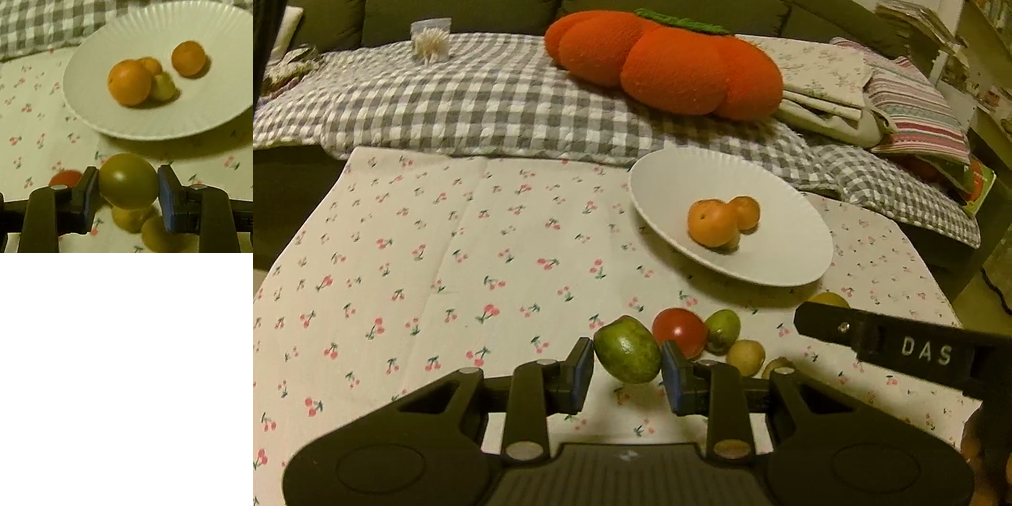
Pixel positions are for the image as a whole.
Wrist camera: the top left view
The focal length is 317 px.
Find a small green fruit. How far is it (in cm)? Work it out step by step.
Position in the image: (163, 87)
Edge pixels: (155, 76), (167, 100)
Span in the image = sqrt((167 - 155)^2 + (100 - 76)^2) = 27 px
Physical span: about 2.6 cm
Distance from the camera = focal length * physical span / span in the image = 317 * 2.6 / 27 = 30.5 cm
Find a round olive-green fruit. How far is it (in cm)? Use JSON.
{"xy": [128, 180], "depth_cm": 13.0}
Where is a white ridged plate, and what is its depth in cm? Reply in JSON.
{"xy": [235, 41], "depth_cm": 31.2}
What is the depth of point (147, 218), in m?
0.21
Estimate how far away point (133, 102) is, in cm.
28.7
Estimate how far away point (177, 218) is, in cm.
9.5
